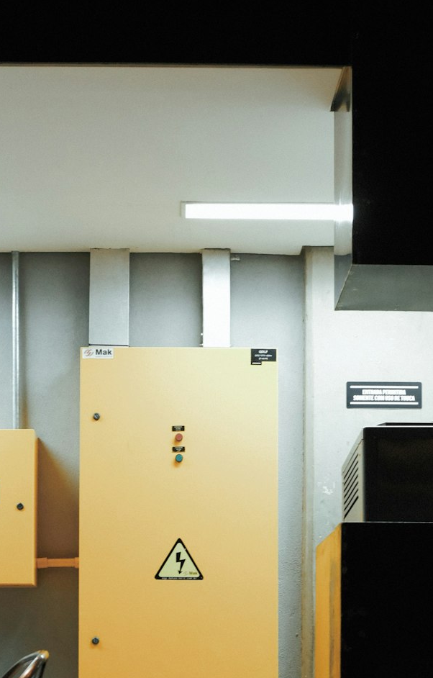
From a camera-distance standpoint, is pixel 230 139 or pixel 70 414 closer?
pixel 230 139

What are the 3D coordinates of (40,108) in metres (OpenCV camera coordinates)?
(-0.53, -0.70, 3.41)

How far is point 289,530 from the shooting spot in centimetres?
478

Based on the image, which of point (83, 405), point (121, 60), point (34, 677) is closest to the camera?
point (34, 677)

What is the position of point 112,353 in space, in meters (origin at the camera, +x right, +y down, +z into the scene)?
(-0.43, 0.06, 4.59)

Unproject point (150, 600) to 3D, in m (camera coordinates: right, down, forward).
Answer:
(-0.27, 1.05, 4.43)

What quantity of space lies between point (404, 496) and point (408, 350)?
1837 millimetres

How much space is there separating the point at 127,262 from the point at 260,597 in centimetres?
156

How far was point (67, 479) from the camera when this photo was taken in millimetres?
4790

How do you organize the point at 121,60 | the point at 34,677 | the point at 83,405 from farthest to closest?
the point at 83,405
the point at 121,60
the point at 34,677

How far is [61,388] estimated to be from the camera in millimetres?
4880

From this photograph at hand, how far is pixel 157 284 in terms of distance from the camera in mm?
4954

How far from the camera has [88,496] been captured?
177 inches

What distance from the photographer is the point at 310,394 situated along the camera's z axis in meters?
4.78

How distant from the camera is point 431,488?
9.93 ft

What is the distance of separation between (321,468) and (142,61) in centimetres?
215

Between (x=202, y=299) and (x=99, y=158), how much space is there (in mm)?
1201

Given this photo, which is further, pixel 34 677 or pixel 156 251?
pixel 156 251

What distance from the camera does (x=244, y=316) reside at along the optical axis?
4.93m

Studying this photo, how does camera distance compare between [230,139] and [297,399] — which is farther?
[297,399]

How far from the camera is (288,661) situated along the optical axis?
467 centimetres

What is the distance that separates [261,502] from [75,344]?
1107 millimetres

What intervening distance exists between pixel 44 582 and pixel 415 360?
6.08 ft
